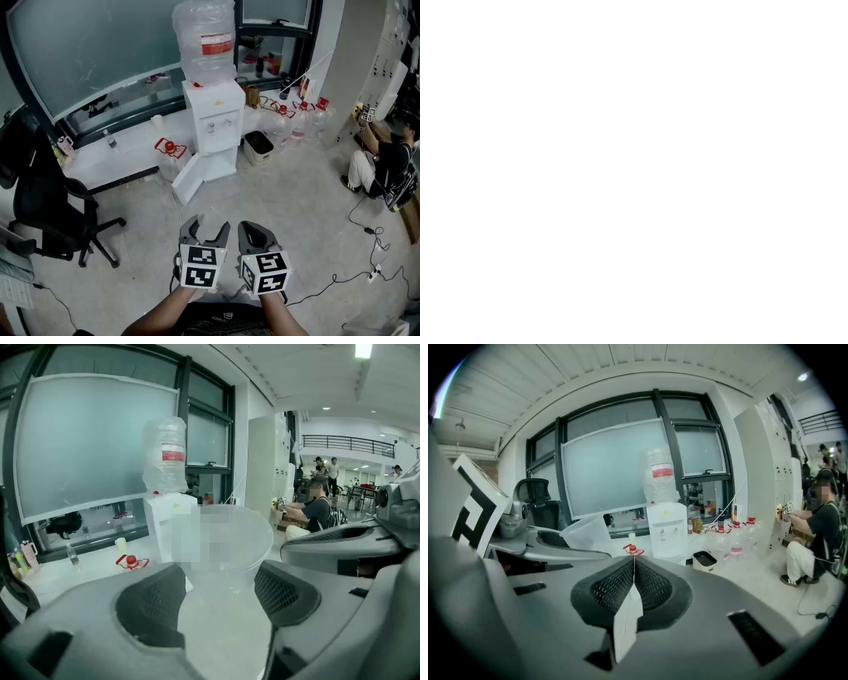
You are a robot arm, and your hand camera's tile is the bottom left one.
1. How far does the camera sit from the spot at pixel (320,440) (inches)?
Roughly 163.5 inches from the viewpoint.
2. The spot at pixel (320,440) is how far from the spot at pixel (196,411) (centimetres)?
Around 737.0 centimetres, point to point.
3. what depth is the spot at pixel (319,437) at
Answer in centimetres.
It's roughly 412.6 centimetres from the lens.
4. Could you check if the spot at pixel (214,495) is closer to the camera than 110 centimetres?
no
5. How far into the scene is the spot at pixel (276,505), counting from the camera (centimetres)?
143.9 centimetres, roughly.
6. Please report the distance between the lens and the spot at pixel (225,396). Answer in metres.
The spot at pixel (225,396) sits about 1.409 metres away.
